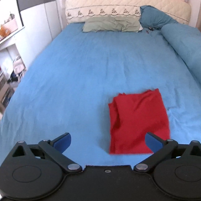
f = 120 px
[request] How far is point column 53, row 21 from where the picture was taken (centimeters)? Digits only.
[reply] 118.4
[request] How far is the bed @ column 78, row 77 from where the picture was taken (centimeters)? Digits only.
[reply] 60.1
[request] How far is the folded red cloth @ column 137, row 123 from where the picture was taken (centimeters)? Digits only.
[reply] 38.4
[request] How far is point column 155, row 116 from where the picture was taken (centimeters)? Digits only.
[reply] 38.9
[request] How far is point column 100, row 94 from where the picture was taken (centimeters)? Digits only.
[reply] 51.4
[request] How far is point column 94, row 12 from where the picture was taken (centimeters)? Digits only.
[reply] 116.6
